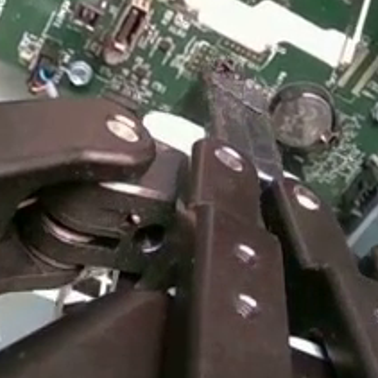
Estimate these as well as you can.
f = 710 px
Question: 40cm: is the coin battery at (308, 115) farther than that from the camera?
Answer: no

